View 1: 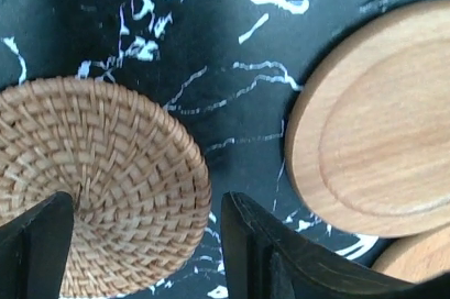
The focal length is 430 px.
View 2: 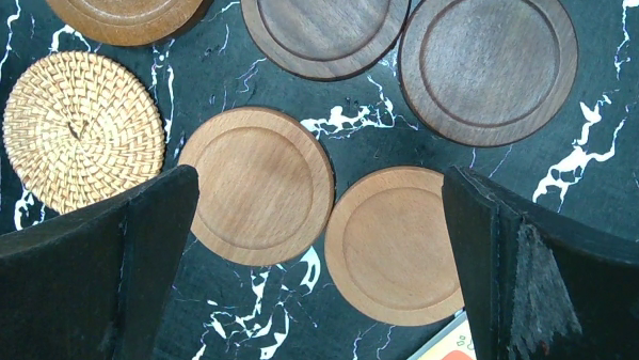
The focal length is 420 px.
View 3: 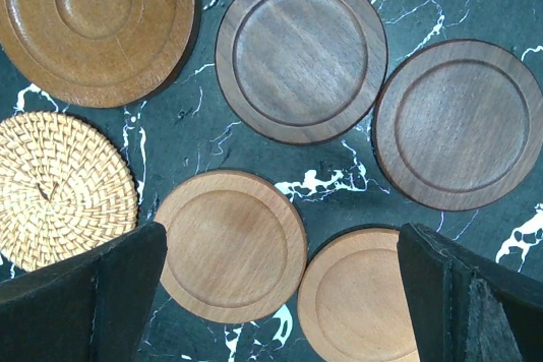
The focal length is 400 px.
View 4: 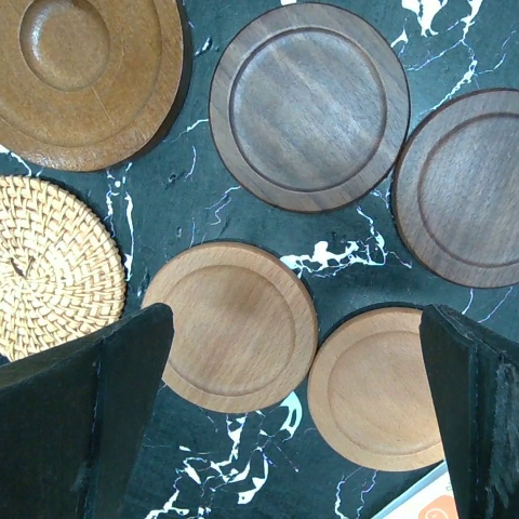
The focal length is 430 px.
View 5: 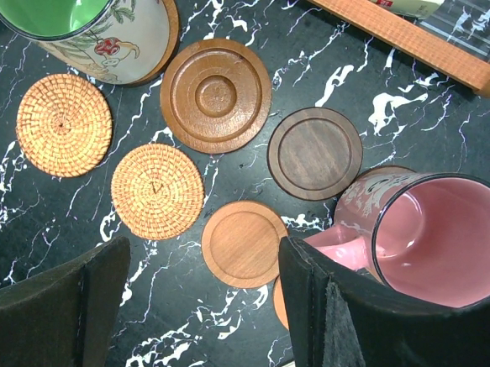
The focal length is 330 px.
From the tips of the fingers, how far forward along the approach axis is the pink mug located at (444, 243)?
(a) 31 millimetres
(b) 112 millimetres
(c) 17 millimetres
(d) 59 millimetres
(d)
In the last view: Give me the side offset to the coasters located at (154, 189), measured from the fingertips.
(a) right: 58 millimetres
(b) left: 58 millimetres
(b)
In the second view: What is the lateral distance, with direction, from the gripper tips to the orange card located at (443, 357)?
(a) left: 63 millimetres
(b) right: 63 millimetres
(b)
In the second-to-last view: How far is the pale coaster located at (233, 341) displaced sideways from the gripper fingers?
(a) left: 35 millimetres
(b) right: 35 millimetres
(a)
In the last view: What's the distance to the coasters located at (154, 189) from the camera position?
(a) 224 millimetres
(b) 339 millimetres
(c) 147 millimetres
(b)
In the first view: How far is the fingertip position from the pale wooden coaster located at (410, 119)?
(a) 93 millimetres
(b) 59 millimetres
(a)
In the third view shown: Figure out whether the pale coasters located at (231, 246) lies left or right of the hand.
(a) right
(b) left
(b)
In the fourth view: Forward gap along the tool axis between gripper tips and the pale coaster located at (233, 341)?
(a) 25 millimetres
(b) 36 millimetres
(a)
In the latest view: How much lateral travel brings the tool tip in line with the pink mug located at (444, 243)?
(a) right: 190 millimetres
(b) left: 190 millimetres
(a)
